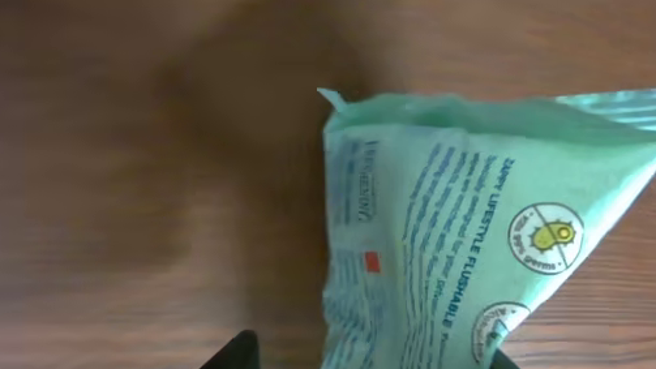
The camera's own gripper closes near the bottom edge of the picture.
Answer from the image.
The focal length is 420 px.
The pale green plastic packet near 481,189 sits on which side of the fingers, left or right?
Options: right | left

right

